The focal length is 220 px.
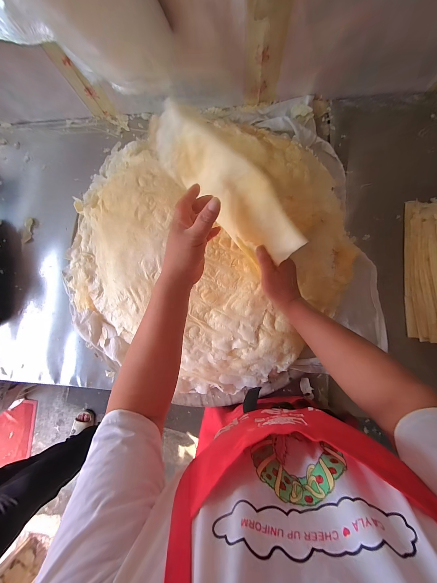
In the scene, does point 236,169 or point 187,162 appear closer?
point 236,169

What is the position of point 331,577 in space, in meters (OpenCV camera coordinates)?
(0.076, 0.191, 0.149)

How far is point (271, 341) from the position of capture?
0.488 meters

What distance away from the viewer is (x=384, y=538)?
0.156 metres

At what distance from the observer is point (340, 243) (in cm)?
51.5

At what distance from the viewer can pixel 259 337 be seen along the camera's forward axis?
493mm

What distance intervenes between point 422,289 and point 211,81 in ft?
2.328

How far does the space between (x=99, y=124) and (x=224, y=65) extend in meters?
0.401

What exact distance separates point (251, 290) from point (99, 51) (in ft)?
1.739

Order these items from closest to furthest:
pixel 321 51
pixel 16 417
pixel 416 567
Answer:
pixel 416 567, pixel 321 51, pixel 16 417

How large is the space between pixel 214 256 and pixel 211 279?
54 mm

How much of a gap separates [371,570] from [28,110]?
1.159 metres

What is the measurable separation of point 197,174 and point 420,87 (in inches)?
24.33

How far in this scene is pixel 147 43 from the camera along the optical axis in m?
0.433

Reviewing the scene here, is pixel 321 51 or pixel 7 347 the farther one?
pixel 7 347

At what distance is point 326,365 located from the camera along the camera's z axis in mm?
375

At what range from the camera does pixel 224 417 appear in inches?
19.89

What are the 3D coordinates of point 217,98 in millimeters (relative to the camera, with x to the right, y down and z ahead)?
(-2, -526, 606)

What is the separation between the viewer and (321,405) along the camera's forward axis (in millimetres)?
531

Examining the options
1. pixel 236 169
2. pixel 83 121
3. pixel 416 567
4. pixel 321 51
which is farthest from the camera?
pixel 83 121

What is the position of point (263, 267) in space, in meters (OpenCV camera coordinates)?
(0.082, -0.043, 0.405)

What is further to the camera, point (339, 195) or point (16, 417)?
point (16, 417)

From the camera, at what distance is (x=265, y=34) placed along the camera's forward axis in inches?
17.51
